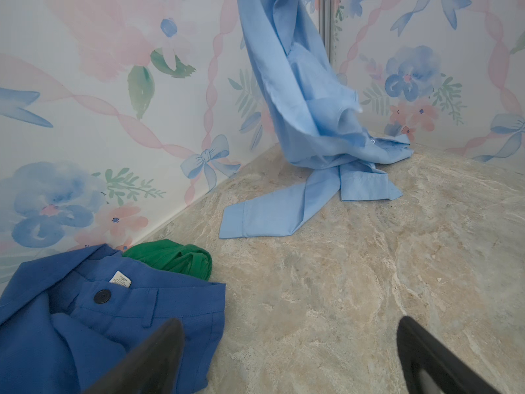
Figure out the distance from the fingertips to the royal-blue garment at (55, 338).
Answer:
37 centimeters
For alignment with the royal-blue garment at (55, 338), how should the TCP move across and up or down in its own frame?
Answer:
left 30 centimeters; down 19 centimeters
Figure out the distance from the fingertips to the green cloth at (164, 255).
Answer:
37 centimeters
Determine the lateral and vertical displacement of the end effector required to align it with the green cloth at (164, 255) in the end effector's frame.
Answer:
left 22 centimeters; down 17 centimeters
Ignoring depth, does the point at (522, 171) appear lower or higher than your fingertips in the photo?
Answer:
higher
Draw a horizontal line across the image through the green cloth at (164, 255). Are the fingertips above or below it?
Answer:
below
